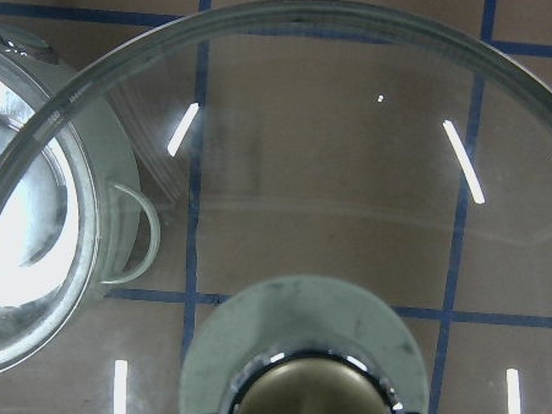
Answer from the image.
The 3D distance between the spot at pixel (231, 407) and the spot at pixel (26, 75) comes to eleven inches.
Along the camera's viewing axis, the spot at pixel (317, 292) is six inches out.
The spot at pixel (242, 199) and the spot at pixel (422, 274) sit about seven inches from each other.
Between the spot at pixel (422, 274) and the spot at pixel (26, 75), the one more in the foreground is the spot at pixel (26, 75).
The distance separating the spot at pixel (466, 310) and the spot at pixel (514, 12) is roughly ten inches.
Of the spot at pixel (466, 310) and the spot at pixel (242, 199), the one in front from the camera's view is the spot at pixel (242, 199).
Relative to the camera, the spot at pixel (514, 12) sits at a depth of nineteen inches.
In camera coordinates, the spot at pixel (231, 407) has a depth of five inches.
